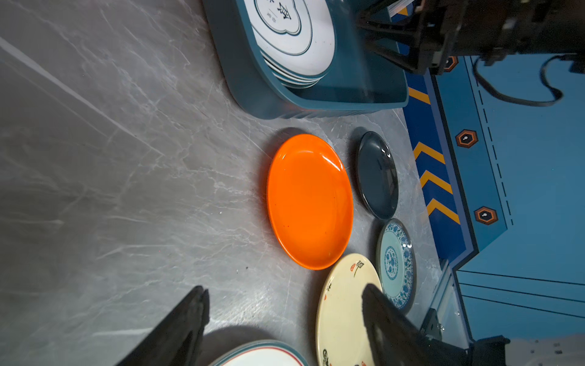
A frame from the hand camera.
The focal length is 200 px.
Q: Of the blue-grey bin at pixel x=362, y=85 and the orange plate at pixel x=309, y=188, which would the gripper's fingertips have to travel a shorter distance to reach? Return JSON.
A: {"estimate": "orange plate"}
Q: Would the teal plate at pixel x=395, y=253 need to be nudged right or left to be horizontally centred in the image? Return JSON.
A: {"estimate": "left"}
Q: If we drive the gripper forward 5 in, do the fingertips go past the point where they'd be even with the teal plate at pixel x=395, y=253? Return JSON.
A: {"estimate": false}
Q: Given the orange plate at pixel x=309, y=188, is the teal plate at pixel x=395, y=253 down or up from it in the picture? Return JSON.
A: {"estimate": "down"}
